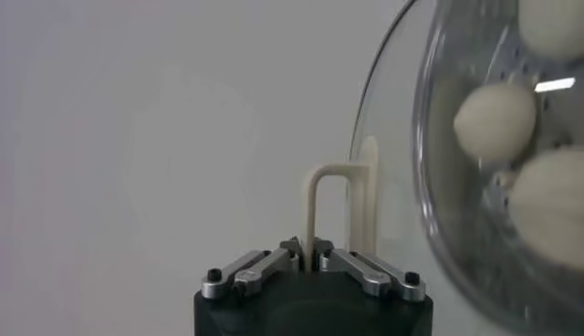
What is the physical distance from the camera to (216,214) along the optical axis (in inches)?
20.27

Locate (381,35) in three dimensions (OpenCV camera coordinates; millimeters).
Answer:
(145, -222, 483)

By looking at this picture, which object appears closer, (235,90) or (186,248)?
(235,90)

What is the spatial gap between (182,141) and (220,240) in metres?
0.191

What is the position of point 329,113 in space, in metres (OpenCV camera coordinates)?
(0.061, -0.096, 0.489)

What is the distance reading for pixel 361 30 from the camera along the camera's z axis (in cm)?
48.3

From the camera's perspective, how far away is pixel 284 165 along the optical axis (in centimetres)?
49.5

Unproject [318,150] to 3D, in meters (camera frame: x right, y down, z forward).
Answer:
(0.042, -0.037, 0.491)

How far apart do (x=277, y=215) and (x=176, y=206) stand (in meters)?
0.194

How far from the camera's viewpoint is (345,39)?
484 mm

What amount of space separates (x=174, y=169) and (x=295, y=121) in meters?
0.238

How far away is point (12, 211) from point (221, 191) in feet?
1.544

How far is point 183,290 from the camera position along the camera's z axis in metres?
0.545

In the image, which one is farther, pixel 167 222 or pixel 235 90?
pixel 167 222

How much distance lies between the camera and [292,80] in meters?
0.489

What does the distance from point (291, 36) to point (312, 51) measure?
42 millimetres

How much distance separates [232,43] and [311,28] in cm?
13.8

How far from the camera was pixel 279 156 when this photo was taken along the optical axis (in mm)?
494

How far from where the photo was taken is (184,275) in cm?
54.4

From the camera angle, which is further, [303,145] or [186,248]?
[186,248]

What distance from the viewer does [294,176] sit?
495 millimetres
